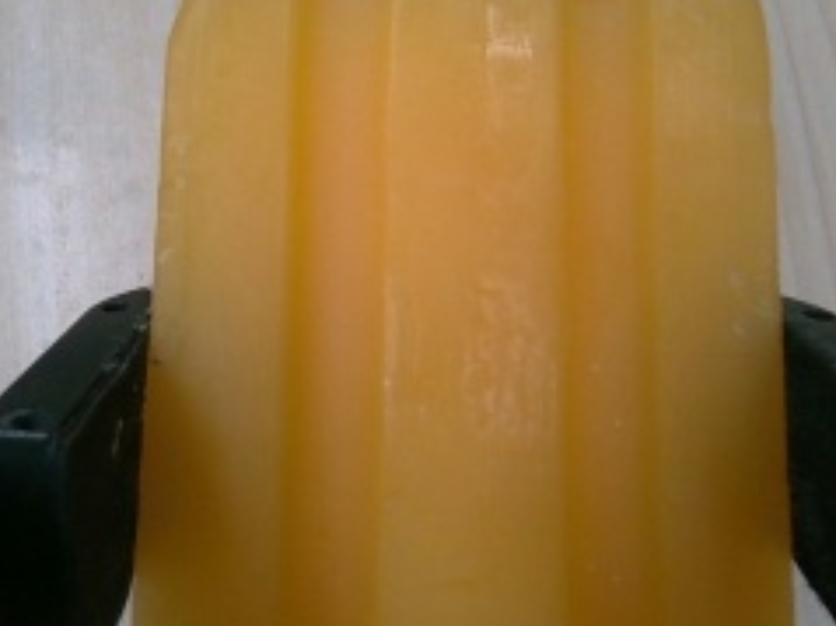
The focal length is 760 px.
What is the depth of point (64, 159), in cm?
20.3
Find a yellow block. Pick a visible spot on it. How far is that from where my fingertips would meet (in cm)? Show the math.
Where the fingertips would meet: pixel (436, 330), depth: about 11.2 cm
Yellow block: pixel (466, 498), depth: about 7.8 cm
Ahead = object depth - fingertip depth = 7.8 - 11.2 = -3.4 cm
Right of the fingertips: about 0.0 cm
Down from the fingertips: about 1.5 cm
Total distance = sqrt(ahead^2 + right^2 + down^2) = sqrt((-3.4)^2 + 0.0^2 + 1.5^2) = 3.7 cm
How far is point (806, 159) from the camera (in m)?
0.209
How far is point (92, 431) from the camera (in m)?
0.070
